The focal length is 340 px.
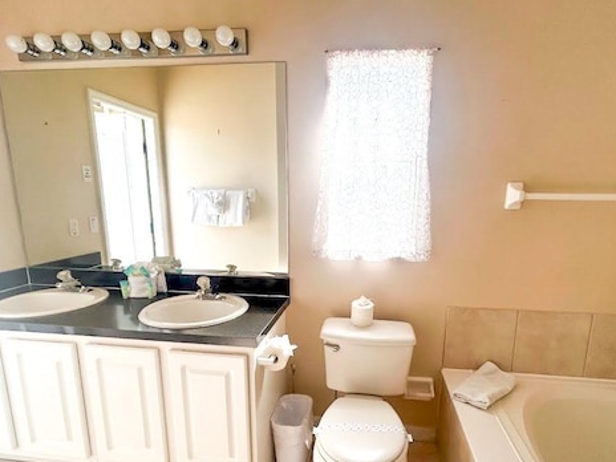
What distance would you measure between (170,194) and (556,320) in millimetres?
2039

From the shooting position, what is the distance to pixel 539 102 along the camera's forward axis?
1498 mm

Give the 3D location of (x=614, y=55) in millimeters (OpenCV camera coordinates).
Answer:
(1289, -728, 1432)

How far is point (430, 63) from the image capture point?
1552 mm

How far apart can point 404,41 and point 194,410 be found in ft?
6.00

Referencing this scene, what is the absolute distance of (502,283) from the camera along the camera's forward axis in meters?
1.59

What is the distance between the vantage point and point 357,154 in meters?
1.63

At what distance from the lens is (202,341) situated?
4.36ft

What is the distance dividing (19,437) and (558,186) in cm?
273

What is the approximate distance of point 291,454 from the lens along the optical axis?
1.53 meters

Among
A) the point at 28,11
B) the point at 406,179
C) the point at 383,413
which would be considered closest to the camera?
the point at 383,413

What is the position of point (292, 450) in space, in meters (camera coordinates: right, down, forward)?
(-0.07, 1.05, 1.52)

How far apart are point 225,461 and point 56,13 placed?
2256 millimetres

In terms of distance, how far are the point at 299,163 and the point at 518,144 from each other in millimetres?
1007

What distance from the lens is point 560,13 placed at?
4.79ft

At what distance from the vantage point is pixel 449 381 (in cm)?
154

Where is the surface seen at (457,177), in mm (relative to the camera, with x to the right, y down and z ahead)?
(702, -241, 1581)

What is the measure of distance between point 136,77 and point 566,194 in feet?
6.91

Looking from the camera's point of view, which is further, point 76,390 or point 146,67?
point 146,67

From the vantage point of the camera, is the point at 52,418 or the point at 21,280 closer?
the point at 52,418

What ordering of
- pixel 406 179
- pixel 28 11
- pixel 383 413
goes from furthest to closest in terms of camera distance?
pixel 28 11, pixel 406 179, pixel 383 413

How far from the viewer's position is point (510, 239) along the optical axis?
1565 millimetres

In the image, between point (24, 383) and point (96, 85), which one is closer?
point (24, 383)
